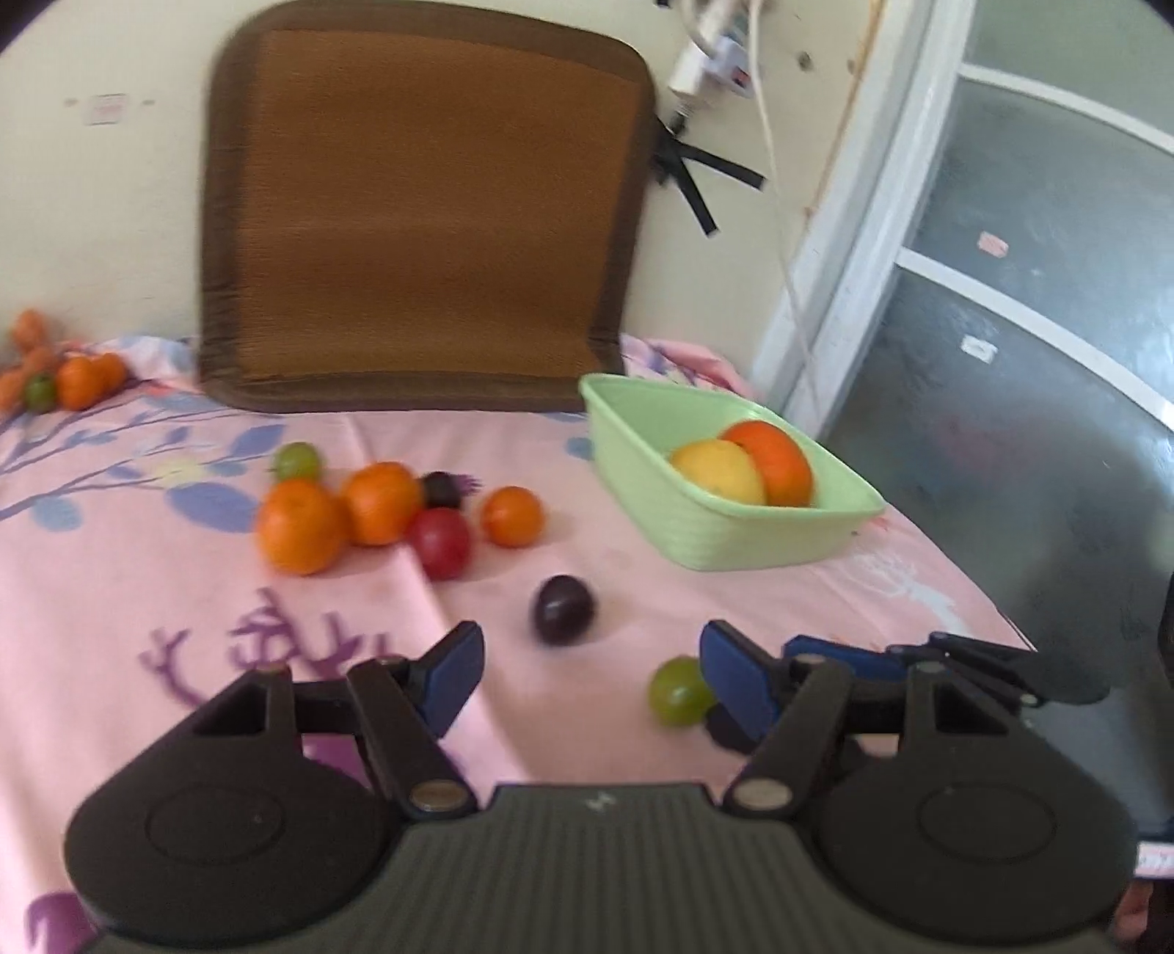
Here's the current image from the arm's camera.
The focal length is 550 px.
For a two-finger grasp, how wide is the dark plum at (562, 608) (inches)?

Approx. 1.0 inches.

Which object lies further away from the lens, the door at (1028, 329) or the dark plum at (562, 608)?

The door.

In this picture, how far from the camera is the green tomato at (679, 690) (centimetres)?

Approx. 18.7 centimetres.

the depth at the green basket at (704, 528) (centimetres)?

Approx. 26.4 centimetres.

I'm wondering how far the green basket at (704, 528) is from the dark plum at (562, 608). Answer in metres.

Approx. 0.092 metres.

